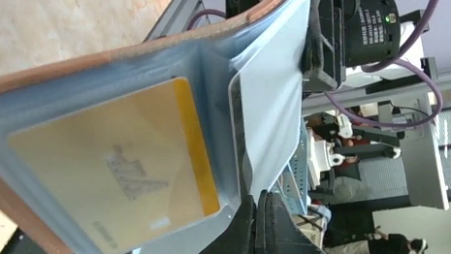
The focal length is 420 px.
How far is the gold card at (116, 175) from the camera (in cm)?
13.7
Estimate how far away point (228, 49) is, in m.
0.129
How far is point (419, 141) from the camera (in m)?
1.044
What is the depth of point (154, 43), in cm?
12.0
